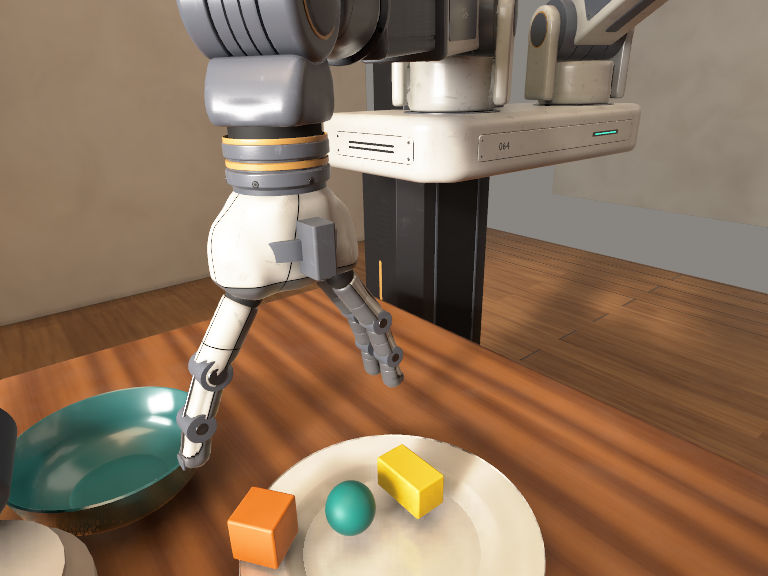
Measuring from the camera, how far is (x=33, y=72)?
2.273 metres

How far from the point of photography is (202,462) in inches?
12.01

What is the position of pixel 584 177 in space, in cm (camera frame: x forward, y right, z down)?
(494.2, 196.3, -108.2)

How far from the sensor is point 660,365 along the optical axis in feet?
6.603

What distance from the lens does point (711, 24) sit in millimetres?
3847

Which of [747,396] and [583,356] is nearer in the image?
[747,396]

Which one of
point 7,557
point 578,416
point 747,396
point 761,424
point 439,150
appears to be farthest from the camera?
point 747,396

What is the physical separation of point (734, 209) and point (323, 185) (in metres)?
4.723

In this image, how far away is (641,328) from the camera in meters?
2.321

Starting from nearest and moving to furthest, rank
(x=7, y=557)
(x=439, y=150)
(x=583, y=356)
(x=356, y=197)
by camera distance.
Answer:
1. (x=7, y=557)
2. (x=439, y=150)
3. (x=583, y=356)
4. (x=356, y=197)

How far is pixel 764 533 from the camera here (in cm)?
38.8

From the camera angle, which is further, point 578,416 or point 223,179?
point 223,179

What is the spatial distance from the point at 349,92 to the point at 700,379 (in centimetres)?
259.4

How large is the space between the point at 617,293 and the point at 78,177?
2833mm

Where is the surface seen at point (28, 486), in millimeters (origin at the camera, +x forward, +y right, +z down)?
(416, -293, 163)

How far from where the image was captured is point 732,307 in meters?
2.520

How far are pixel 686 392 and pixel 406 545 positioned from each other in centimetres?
182.2

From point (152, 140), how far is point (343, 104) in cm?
124.2

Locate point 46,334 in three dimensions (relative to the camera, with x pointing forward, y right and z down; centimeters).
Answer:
(237.8, -159.0, 21.9)

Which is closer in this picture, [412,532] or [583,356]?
[412,532]

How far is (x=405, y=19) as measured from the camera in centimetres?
38.7

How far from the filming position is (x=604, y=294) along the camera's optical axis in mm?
2707

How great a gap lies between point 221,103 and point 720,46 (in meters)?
4.776
